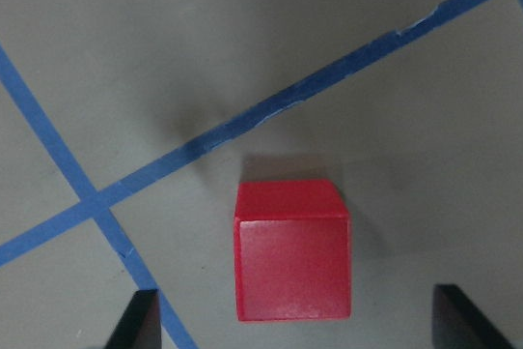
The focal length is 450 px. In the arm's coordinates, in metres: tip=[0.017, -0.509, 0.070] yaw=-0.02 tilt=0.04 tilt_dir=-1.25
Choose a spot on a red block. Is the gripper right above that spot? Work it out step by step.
Red block: pixel (290, 223)
Spot straight below the gripper: (287, 263)
Error right in the picture ≈ 0.002 m
Error up in the picture ≈ 0.017 m
Picture right, in the arm's axes = (cos(yaw), sin(yaw)) = (cos(-0.02), sin(-0.02)) = (1.000, -0.020)
Picture up, in the arm's axes = (-sin(yaw), cos(yaw)) = (0.020, 1.000)
Move = error right × picture right + error up × picture up = 0.002 × (1.000, -0.020) + 0.017 × (0.020, 1.000) = (0.002, 0.017) m
New position = tip + move = (0.017, -0.509) + (0.002, 0.017) = (0.019, -0.492) m
Length of the move = √(0.002² + 0.017²) = 0.017 m
Lined up (within 0.02 m)? 0.017 < 0.02, so yes
